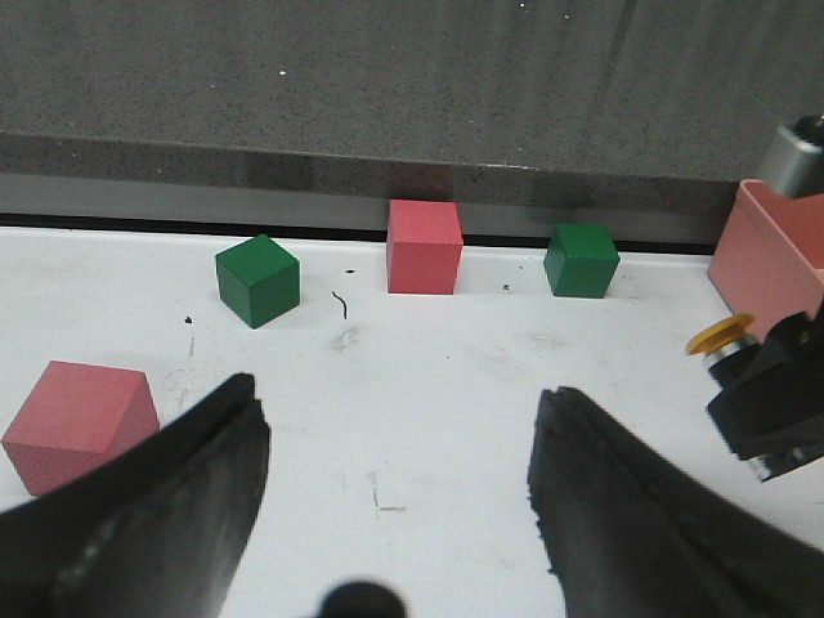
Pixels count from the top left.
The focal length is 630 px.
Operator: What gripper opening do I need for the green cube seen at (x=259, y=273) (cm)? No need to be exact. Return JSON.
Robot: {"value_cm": 7}
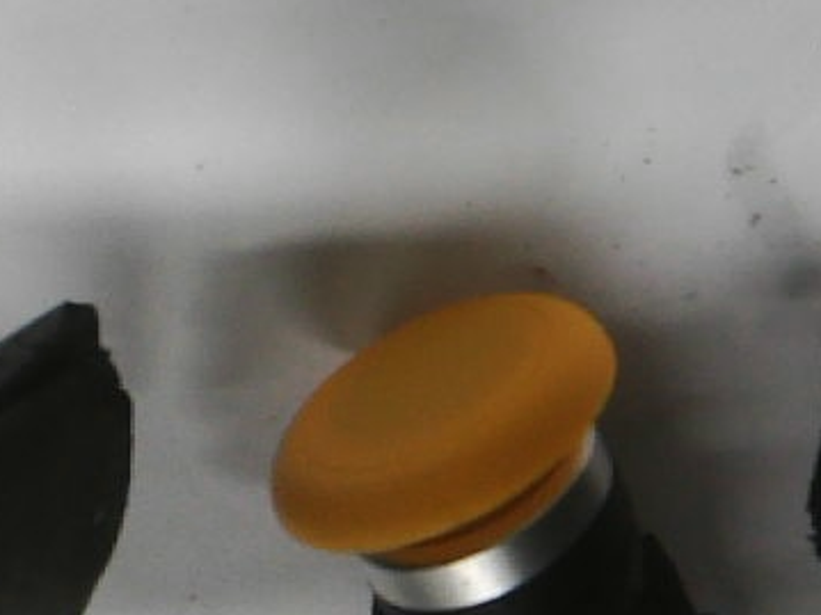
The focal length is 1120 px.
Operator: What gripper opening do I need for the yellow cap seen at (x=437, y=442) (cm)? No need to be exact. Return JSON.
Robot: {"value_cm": 4}
